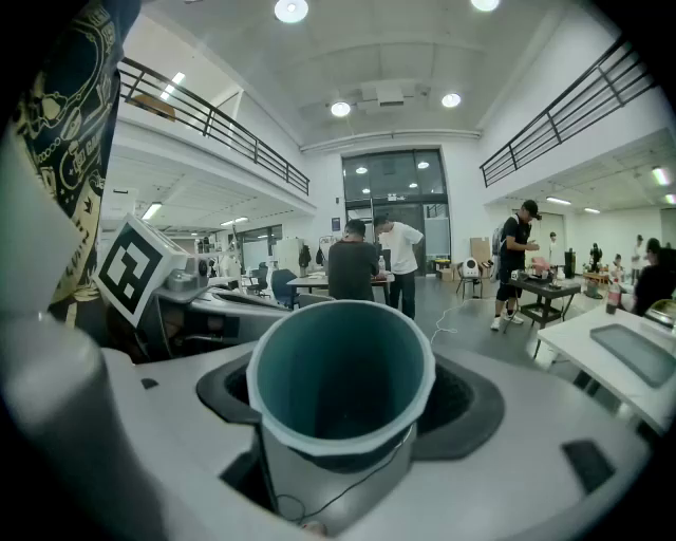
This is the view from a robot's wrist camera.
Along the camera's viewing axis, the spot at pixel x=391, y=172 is 4.9 m out.
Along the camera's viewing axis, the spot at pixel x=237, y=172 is 2.3 m out.
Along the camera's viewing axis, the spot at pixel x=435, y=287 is 3.7 m out.
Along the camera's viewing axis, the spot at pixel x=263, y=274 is 4.4 m out.
